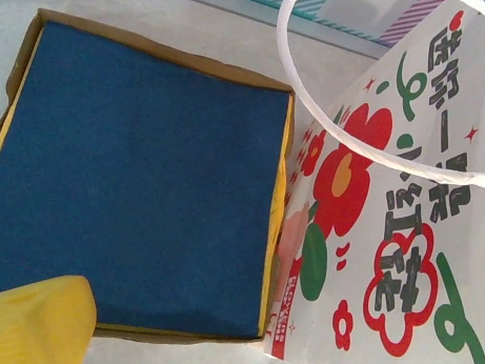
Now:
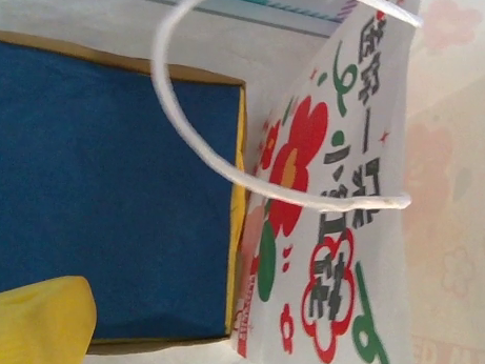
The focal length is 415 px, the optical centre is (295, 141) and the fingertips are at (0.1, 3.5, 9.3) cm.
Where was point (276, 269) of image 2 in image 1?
[327, 268]
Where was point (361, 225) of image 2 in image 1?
[443, 218]
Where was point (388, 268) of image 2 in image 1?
[483, 255]
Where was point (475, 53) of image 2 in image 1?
out of view
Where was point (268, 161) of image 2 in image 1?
[312, 168]
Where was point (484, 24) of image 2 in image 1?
out of view
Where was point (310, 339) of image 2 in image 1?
[376, 333]
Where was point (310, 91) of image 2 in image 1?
[367, 99]
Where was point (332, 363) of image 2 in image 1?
[406, 355]
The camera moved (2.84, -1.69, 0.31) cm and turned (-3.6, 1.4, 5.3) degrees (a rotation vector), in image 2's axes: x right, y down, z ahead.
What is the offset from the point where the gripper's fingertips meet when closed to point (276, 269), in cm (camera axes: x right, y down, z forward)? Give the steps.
Same point in image 1: (327, 268)
Lens distortion: small
Corrected for the turn = (327, 268) rotated by (3.6, -1.4, -5.3) degrees = (327, 237)
Disparity in x = 327 - 276 = 51 px
Pixels from centre = 327 - 295 = 32 px
Depth = (focal length × move right - pixels from centre × move ahead) / disparity = (415 × 2.84 - 32 × 0.31) / 51 = (1178.6 - 9.92) / 51 = 1168.68 / 51 = 22.9 cm
Right of the camera = (x - centre x) × depth / focal length = (276 - 295) × 22.9 / 415 = -1.0 cm
Down from the camera = (y - centre y) × depth / focal length = (269 - 141) × 22.9 / 415 = 7.1 cm
Offset = (right, down, depth) - fingertips = (-1.0, 7.1, 22.9) - (0.1, 3.5, 9.3) = (-1.1, 3.6, 13.6) cm
Between the fingers? no
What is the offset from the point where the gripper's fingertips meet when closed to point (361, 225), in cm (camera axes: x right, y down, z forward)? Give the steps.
Same point in image 1: (443, 218)
Lens distortion: small
Corrected for the turn = (443, 218) rotated by (3.6, -1.4, -5.3) degrees = (436, 178)
Disparity in x = 436 - 361 = 75 px
Pixels from centre = 436 - 295 = 141 px
Depth = (focal length × move right - pixels from centre × move ahead) / disparity = (415 × 2.84 - 141 × 0.31) / 75 = (1178.6 - 43.71) / 75 = 1134.89 / 75 = 15.1 cm
Right of the camera = (x - centre x) × depth / focal length = (361 - 295) × 15.1 / 415 = 2.4 cm
Down from the camera = (y - centre y) × depth / focal length = (225 - 141) × 15.1 / 415 = 3.1 cm
Offset = (right, down, depth) - fingertips = (2.4, 3.1, 15.1) - (0.1, 3.5, 9.3) = (2.3, -0.4, 5.8) cm
Between the fingers? no
